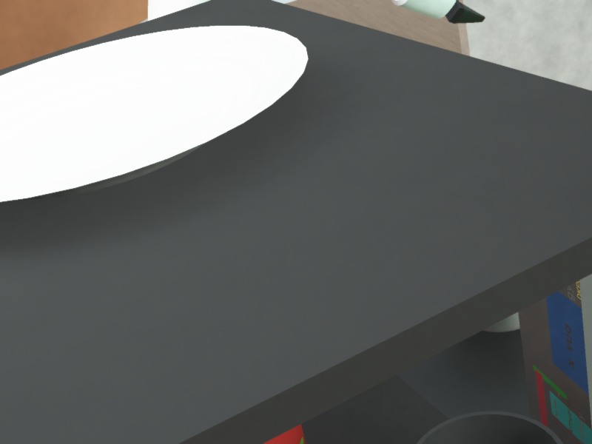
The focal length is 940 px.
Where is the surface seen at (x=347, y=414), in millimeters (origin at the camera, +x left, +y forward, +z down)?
(-40, 724, 149)

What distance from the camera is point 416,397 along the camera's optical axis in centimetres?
72.5

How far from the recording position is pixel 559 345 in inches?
23.12

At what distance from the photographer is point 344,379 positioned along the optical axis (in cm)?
28.0

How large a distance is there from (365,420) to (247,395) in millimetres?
458

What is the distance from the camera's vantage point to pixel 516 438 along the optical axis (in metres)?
0.564

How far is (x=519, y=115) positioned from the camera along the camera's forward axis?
40.9 centimetres

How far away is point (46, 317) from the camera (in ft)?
1.110

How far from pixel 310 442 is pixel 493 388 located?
0.152 m

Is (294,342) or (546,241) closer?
(294,342)

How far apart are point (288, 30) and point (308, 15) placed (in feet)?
0.101

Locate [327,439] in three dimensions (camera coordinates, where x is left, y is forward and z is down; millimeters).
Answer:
(-24, 704, 163)

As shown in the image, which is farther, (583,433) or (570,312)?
(583,433)

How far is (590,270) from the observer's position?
1.031 ft

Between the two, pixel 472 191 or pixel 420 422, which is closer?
pixel 472 191

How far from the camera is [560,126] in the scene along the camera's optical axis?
0.391m

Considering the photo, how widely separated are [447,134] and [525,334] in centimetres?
26.7
